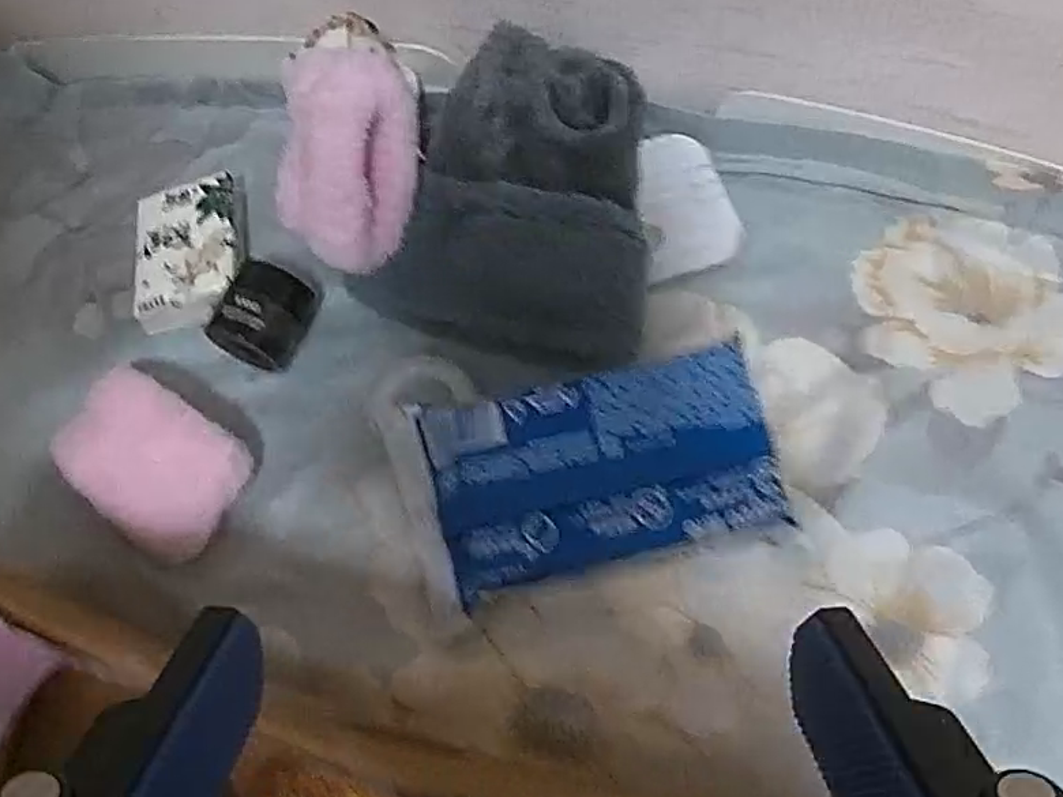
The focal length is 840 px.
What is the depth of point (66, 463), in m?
0.28
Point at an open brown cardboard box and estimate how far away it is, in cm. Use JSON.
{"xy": [480, 781], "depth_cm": 17.4}
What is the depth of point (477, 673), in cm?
27.3
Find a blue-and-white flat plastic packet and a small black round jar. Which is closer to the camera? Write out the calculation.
Blue-and-white flat plastic packet: pixel (603, 474), depth ≈ 27.2 cm
Small black round jar: pixel (265, 318), depth ≈ 30.4 cm
Comparison: 27.2 < 30.4
Closer: blue-and-white flat plastic packet
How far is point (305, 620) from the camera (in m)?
0.29
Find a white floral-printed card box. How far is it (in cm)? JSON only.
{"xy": [190, 252], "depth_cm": 33.1}
